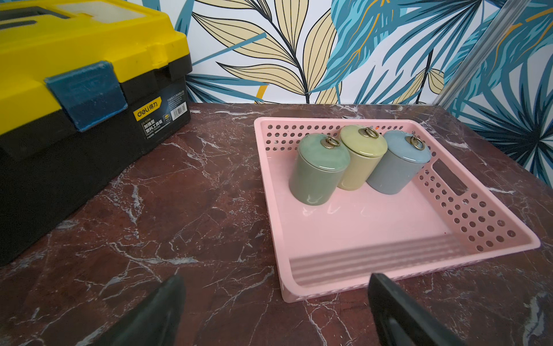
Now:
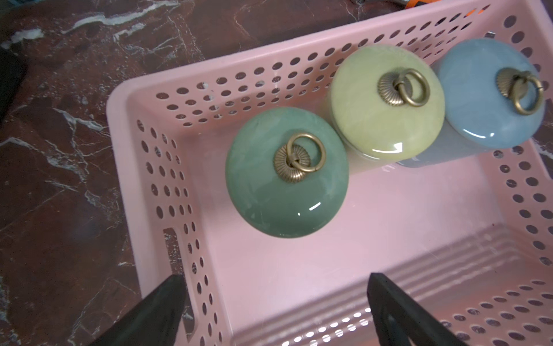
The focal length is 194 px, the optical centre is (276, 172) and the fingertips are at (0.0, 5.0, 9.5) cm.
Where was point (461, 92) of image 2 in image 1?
[392, 141]
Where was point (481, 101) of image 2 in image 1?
[401, 144]
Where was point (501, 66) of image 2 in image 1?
[406, 135]
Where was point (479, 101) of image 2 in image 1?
[401, 144]
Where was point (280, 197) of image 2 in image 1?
[324, 152]
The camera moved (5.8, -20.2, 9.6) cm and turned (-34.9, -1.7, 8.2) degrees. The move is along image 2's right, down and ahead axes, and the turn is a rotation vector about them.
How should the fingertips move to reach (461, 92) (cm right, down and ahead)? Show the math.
Same point in image 1: (392, 141)
Lens distortion: small
With the camera's turn undone = (392, 141) rotated by (34.9, 1.7, -8.2) degrees = (432, -47)
Parallax in y = -47 - 92 = -139 px
Pixels from centre = -47 - 172 = -219 px
Depth = (focal length · move down - pixels from centre · move ahead) / parallax = (194 · (-20.2) - (-219) · 9.6) / (-139) = (-3918.8 - (-2102.4)) / (-139) = -1816.4 / (-139) = 13.1 cm
Right of the camera ≈ 12.6 cm
Down from the camera ≈ -5.0 cm
From the fingertips = (right, down, depth) - fingertips = (12.6, -5.0, 13.1) - (0.0, 5.0, 9.5) = (12.6, -10.0, 3.6) cm
Would closing now pinch that exact spot? no
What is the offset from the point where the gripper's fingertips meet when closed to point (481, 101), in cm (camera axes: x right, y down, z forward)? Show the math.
Same point in image 1: (401, 144)
Lens distortion: small
With the camera's turn undone = (401, 144) rotated by (34.9, 1.7, -8.2) degrees = (445, -43)
Parallax in y = -43 - 101 = -144 px
Pixels from centre = -43 - 172 = -215 px
Depth = (focal length · move down - pixels from centre · move ahead) / parallax = (194 · (-20.2) - (-215) · 9.6) / (-144) = (-3918.8 - (-2064)) / (-144) = -1854.8 / (-144) = 12.9 cm
Right of the camera ≈ 13.7 cm
Down from the camera ≈ -4.4 cm
From the fingertips = (right, down, depth) - fingertips = (13.7, -4.4, 12.9) - (0.0, 5.0, 9.5) = (13.7, -9.4, 3.4) cm
Would closing now pinch that exact spot? no
